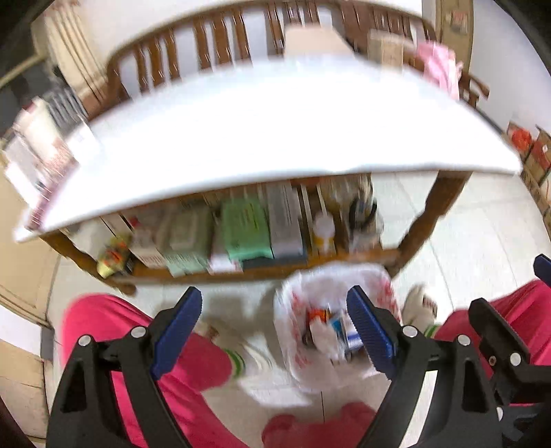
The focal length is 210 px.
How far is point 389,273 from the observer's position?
538 mm

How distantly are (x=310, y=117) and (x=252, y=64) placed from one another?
1.196 ft

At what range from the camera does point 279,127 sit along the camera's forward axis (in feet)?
0.612

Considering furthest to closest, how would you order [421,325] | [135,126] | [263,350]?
1. [263,350]
2. [421,325]
3. [135,126]

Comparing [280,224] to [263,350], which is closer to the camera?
[280,224]

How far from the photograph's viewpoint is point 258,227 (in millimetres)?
471

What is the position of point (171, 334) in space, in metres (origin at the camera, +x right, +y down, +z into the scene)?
(-0.042, 0.042, 0.072)

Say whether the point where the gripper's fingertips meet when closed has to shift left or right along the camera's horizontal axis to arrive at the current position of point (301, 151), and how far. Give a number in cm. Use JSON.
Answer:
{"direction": "right", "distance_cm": 2.2}

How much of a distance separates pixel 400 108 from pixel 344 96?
0.074 metres

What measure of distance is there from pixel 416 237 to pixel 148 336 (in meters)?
0.484

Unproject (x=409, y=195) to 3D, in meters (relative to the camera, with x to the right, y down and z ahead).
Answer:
(0.571, -0.152, 0.751)

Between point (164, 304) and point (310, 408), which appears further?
point (164, 304)

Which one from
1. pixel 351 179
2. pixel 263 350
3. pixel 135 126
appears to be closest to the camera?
pixel 351 179

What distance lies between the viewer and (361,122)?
0.179m

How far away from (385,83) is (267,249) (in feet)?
1.315

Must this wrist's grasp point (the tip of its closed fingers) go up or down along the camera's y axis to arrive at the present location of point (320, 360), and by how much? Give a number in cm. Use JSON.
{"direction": "down", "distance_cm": 24.7}

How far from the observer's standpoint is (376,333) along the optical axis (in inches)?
2.90

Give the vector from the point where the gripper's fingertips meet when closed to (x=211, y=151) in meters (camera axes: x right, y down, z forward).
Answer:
(-0.057, -0.109, 0.050)

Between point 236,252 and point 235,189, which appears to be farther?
point 236,252

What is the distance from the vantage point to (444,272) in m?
0.553

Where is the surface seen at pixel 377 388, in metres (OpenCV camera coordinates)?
(0.287, 0.434, 0.414)

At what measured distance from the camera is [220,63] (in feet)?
3.089

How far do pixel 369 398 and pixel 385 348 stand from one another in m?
0.578

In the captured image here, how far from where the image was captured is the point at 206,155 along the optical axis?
178mm

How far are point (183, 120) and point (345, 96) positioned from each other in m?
0.216

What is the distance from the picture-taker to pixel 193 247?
0.450 metres

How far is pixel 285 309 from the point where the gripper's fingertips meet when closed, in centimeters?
26.6
